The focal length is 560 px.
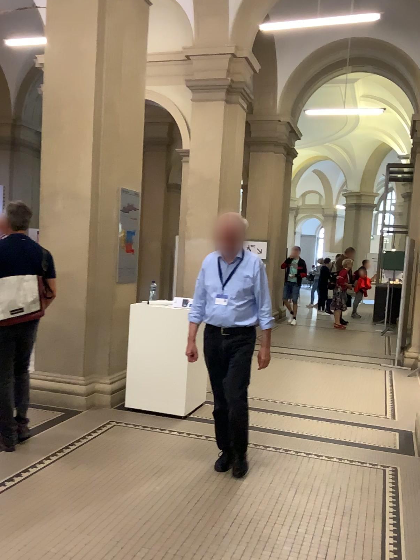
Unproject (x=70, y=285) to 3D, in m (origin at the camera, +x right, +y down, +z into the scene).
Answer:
(-1.24, 0.05, 4.98)

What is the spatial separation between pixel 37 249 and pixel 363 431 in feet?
10.1

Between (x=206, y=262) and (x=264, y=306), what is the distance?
0.51 metres

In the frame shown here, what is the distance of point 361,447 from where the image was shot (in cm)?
445

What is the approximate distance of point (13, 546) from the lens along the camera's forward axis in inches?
106

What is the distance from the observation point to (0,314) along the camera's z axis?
12.7ft

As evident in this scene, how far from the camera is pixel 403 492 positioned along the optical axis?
3.63m

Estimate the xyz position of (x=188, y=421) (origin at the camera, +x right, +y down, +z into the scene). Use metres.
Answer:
(-0.19, 1.25, 4.86)

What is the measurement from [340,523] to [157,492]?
111cm

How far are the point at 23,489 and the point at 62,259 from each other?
2151 mm

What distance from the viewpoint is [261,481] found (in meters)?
3.67

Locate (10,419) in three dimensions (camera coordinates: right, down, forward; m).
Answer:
(-1.47, 1.03, 4.10)

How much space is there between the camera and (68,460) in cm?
386

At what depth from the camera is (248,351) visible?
377 centimetres

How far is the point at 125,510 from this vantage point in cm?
315

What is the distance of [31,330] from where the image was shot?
4.05 meters

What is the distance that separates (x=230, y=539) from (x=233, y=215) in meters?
1.99
